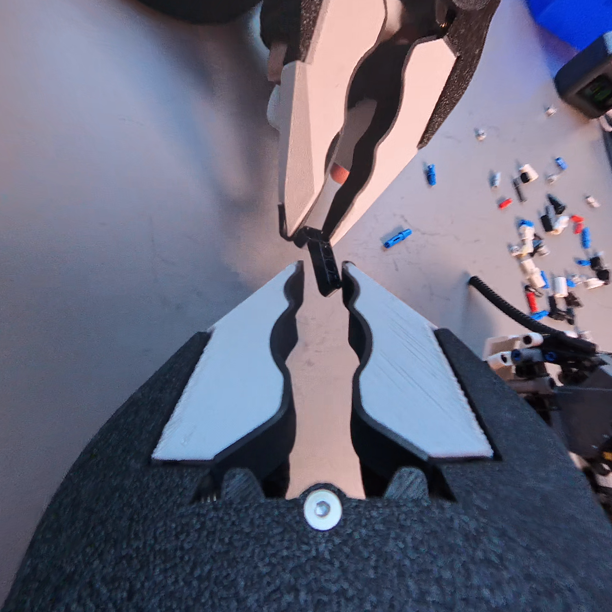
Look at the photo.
[request] Is point 235,70 farther from the camera than point 414,345, or is it the other way around?
[reply] Point 235,70.
[request] Which would the camera see as farther away: point 600,168 or point 258,32?
[reply] Point 600,168.
[request] camera to point 516,576 longer than camera to point 207,444?
[reply] Nope.
[request] what depth is point 301,531 at
[reply] Approx. 5.0cm.
[request] How far is it from point 235,70 over to point 258,32?
[reply] Approx. 4.3cm.
